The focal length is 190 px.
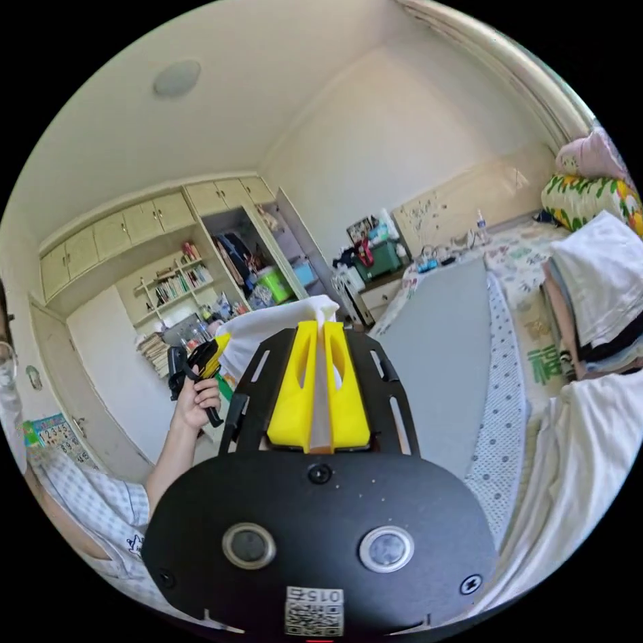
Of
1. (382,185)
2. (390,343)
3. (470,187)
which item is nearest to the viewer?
(390,343)

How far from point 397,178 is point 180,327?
3.670 metres

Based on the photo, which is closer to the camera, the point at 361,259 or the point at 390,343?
the point at 390,343

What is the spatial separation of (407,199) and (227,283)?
2865 millimetres

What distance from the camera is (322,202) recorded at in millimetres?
2884

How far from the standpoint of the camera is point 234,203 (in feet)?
9.128

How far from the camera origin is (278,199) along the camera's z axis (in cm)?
325.0

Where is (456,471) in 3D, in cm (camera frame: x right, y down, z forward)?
(26.8, 29.5, 24.7)

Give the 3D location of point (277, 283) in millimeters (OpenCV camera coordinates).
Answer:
(-732, -631, 3088)

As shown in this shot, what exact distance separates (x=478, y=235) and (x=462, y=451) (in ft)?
7.065

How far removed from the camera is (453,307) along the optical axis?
0.850 metres

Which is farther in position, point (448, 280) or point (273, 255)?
point (273, 255)

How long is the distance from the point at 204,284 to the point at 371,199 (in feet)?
9.544

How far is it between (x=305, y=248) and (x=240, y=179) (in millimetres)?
1926

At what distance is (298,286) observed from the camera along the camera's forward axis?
3.138m

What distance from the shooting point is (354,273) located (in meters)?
2.659

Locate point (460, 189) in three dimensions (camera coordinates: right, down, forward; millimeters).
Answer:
(1696, -1649, 1654)

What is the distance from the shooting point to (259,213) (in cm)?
307.8

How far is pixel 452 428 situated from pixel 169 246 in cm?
378.0

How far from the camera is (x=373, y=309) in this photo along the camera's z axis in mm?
2500

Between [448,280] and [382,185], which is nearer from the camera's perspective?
[448,280]

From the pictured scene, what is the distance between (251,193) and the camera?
9.912 ft

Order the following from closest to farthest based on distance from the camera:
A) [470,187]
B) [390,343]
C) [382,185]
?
1. [390,343]
2. [470,187]
3. [382,185]
